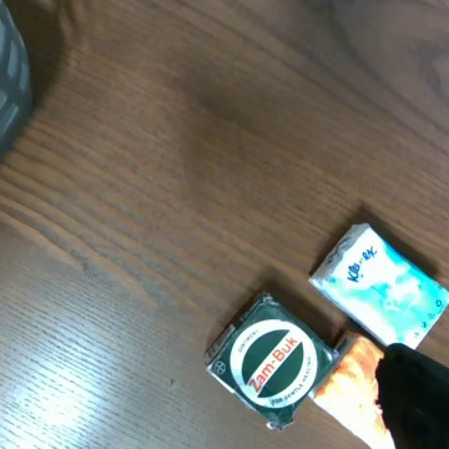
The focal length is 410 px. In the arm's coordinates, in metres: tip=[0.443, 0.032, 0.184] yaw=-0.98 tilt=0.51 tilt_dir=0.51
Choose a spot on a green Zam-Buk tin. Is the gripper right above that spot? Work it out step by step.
Green Zam-Buk tin: pixel (268, 359)
Spot straight below the gripper: (165, 287)
Gap right in the image: about 0.067 m
Gap up in the image: about -0.044 m
Image right, in the arm's axes = (cos(yaw), sin(yaw)) = (cos(-0.98), sin(-0.98)) = (0.557, -0.830)
Image up, in the arm's axes = (-sin(yaw), cos(yaw)) = (0.830, 0.557)
Move = gap right * image right + gap up * image up = 0.067 * (0.557, -0.830) + (-0.044) * (0.830, 0.557) = (0.001, -0.080) m
Goal = tip + move = (0.443, 0.032) + (0.001, -0.080) = (0.444, -0.048) m
Distance to move = sqrt(0.001^2 + (-0.080)^2) = 0.080 m
Lined up (within 0.02 m)? 0.080 >= 0.02, so no
